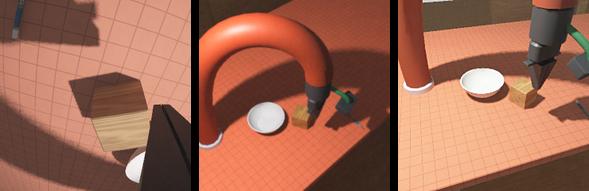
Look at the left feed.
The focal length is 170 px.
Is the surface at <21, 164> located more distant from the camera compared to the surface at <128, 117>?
yes
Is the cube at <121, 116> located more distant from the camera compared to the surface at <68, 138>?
no
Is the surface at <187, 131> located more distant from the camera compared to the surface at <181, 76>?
no
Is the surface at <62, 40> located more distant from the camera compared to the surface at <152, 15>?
yes
